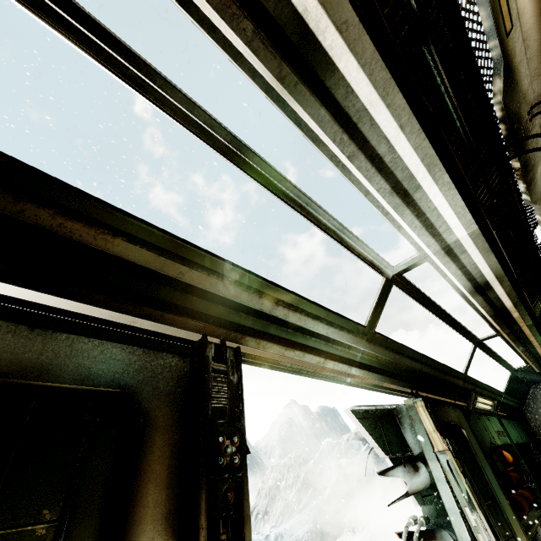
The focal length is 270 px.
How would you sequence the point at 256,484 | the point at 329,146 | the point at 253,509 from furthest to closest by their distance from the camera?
the point at 256,484 > the point at 253,509 > the point at 329,146

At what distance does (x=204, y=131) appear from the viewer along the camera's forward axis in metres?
1.60

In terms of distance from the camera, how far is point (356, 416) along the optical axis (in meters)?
4.07

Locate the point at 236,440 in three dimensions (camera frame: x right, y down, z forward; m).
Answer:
(-0.18, 0.91, 1.45)

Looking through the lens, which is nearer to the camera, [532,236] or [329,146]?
[329,146]

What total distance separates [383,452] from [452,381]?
6.42 ft

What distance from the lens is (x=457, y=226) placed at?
2.54 m

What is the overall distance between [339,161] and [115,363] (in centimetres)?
185

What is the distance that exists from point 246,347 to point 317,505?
1806 cm

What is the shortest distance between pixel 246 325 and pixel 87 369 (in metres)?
1.01

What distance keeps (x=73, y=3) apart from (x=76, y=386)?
169cm

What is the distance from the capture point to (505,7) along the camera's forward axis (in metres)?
1.78

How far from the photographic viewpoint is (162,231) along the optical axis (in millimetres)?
1572

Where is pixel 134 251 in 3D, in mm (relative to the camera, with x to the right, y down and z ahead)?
(-756, -106, 1508)

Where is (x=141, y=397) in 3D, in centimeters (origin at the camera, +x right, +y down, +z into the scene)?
(-68, 67, 143)

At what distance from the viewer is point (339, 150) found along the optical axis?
5.95 feet

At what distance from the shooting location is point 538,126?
2.54m

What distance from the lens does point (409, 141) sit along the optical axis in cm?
182

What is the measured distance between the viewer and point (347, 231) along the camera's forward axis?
7.92 feet

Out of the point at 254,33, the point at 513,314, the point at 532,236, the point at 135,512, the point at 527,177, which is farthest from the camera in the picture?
the point at 513,314

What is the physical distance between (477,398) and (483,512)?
3.06 metres

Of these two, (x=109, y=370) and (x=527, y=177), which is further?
(x=527, y=177)

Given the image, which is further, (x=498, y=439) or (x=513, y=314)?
(x=498, y=439)
